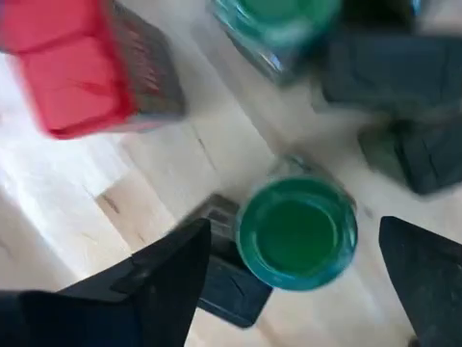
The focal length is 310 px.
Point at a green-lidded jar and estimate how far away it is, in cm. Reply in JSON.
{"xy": [295, 229], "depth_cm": 11.2}
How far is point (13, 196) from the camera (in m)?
0.23
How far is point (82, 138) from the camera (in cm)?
22.3
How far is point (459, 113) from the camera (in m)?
0.12
